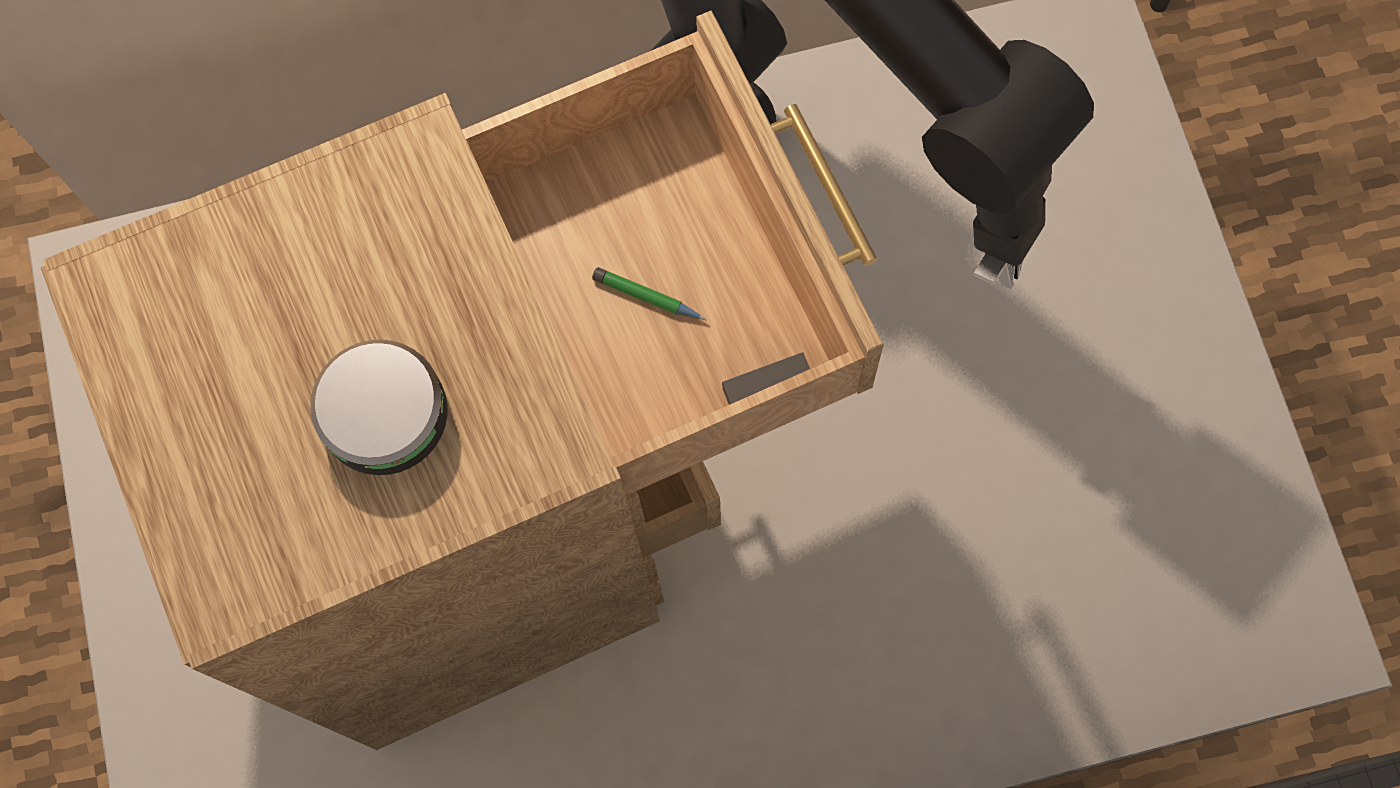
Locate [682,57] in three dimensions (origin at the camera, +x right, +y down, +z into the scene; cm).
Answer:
(-1.3, -24.8, 124.9)

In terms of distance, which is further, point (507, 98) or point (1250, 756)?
point (1250, 756)

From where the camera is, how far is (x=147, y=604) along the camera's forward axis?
168.0cm

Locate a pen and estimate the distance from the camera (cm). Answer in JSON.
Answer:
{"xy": [643, 293], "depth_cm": 125.6}

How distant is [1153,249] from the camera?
5.794 ft

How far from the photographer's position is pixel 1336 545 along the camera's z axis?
5.483ft

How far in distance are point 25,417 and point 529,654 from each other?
140.2 cm

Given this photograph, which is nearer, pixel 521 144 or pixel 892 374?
pixel 521 144

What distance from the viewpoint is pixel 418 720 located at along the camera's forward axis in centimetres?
158.7

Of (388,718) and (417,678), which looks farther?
(388,718)

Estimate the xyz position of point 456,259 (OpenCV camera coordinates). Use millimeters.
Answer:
(-167, -92, 1160)

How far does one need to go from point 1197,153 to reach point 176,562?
200.6 centimetres

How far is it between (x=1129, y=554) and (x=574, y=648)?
1.816 ft

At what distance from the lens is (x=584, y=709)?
1641mm

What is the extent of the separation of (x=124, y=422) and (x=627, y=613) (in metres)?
0.56

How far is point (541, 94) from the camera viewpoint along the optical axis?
2.12m

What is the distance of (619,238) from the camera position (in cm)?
128.1

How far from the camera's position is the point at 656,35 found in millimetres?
2050
